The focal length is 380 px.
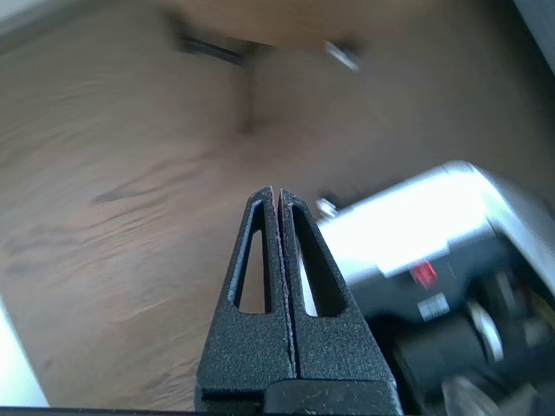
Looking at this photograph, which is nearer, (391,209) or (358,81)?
(391,209)

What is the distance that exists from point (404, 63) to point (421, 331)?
1.877 ft

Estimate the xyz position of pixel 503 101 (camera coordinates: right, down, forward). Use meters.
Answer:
(0.494, -0.233, 0.869)

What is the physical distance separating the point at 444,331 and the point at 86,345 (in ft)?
2.326

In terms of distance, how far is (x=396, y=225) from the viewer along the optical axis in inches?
22.16

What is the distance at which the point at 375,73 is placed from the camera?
84.5 cm

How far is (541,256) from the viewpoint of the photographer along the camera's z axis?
0.587 m

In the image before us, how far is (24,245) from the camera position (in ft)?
2.507

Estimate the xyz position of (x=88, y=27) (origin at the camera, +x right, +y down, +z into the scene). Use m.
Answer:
(-0.410, -0.391, 0.780)

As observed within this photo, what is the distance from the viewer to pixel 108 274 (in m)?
0.784

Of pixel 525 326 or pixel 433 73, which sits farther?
pixel 433 73

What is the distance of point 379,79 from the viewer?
0.846 meters

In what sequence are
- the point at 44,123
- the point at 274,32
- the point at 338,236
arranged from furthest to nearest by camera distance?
the point at 44,123 > the point at 338,236 > the point at 274,32

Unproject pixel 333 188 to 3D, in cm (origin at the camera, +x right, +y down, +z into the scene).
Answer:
(11.9, -4.2, 83.2)

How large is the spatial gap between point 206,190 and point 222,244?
0.399 feet

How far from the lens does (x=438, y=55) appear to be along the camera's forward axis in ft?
2.814

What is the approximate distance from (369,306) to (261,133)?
1.428 feet

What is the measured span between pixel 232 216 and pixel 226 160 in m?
0.122

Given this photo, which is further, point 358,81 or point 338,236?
point 358,81

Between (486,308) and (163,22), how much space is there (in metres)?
0.832

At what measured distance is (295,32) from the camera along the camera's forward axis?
34.7 cm

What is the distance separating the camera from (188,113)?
80.2 cm

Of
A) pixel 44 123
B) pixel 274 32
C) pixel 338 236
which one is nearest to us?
pixel 274 32
